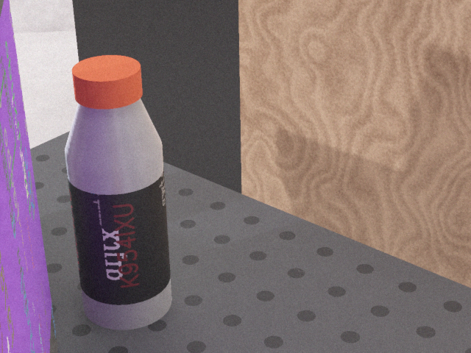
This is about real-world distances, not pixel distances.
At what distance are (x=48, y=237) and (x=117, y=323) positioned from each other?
9.7cm

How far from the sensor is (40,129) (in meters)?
2.052

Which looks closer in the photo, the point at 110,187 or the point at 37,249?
the point at 37,249

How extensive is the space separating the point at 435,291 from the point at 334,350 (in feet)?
0.234

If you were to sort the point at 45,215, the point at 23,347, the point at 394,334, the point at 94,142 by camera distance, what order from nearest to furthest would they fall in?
the point at 23,347 → the point at 94,142 → the point at 394,334 → the point at 45,215

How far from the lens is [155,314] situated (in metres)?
0.457

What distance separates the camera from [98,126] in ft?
1.338

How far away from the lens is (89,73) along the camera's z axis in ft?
1.330

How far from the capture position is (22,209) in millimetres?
342

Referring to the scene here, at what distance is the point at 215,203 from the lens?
0.557m

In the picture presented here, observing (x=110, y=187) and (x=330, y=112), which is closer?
(x=110, y=187)

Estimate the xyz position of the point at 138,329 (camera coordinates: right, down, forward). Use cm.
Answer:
(-4.7, 7.4, 45.4)

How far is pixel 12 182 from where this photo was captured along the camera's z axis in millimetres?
320

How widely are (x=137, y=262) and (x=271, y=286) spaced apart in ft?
0.265

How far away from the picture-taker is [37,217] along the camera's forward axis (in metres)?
0.400

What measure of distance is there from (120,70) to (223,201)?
167 mm

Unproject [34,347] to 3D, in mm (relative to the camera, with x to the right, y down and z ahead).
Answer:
(-73, 63, 343)

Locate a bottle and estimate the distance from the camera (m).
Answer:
(118, 196), 0.417 m
